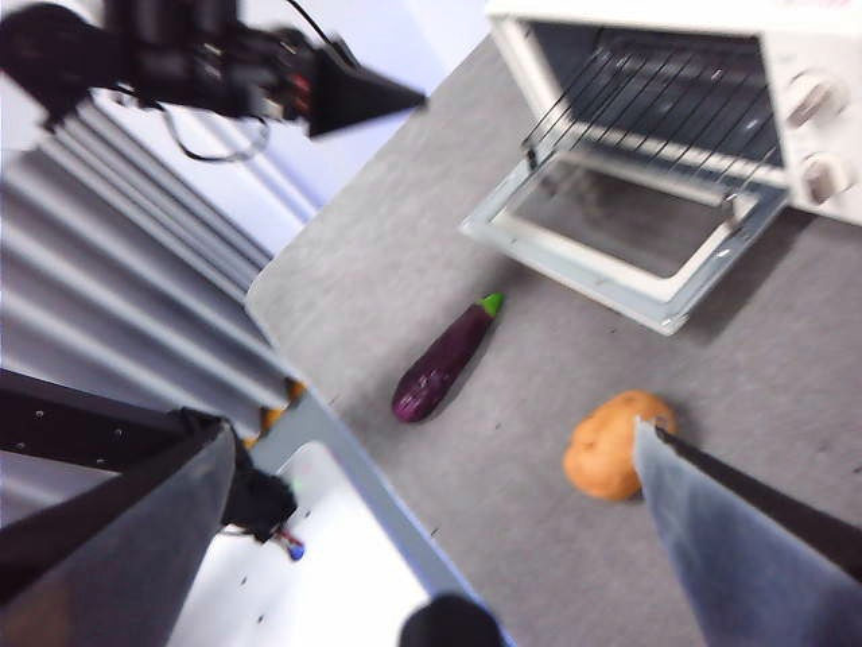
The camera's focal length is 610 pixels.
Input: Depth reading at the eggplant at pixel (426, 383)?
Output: 600 mm
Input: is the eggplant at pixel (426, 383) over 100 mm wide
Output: no
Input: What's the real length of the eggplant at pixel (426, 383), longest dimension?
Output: 172 mm
